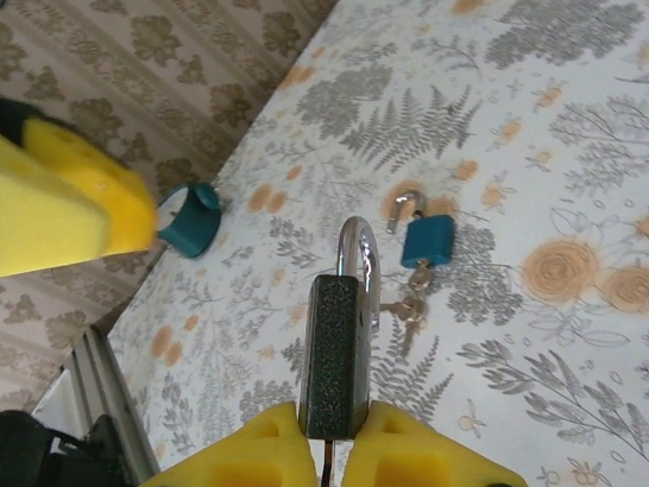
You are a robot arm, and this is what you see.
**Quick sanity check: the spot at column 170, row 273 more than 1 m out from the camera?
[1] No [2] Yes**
[1] No

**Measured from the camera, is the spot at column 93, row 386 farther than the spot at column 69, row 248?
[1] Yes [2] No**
[1] Yes

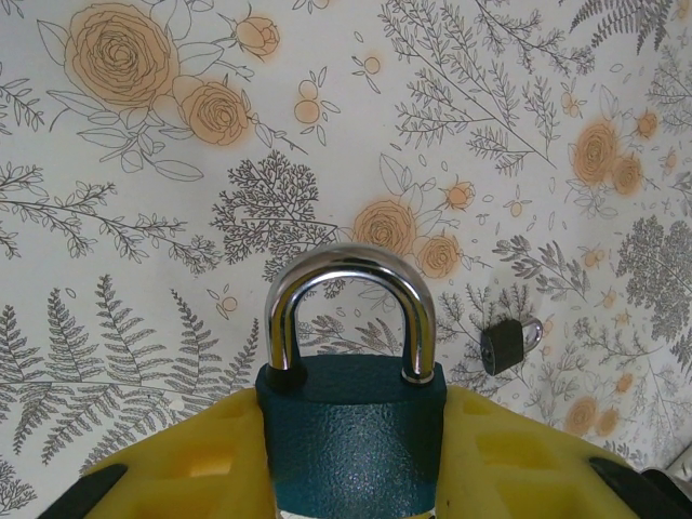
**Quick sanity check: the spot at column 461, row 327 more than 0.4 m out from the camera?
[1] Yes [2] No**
[2] No

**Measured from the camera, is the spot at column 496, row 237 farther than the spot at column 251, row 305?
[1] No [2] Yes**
[2] Yes

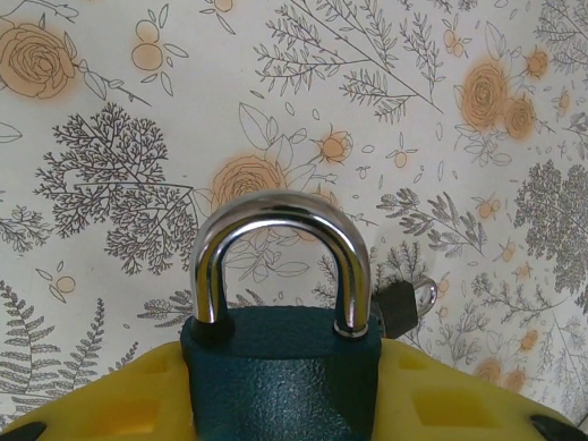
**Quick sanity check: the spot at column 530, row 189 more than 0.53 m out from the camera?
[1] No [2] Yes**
[1] No

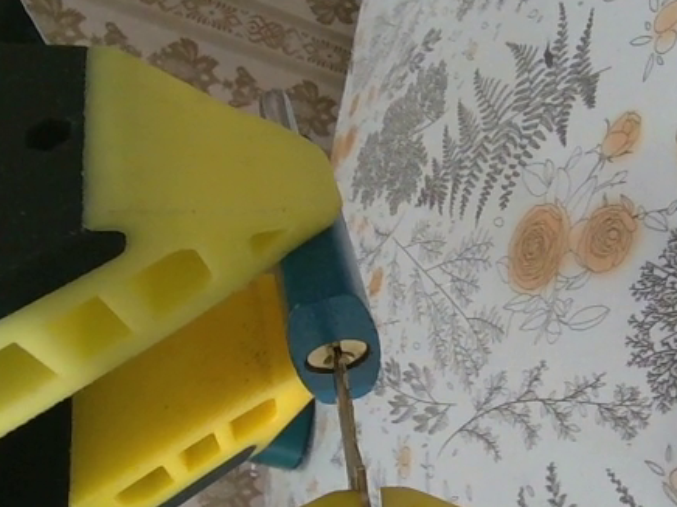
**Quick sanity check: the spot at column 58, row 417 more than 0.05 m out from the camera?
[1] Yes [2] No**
[1] Yes

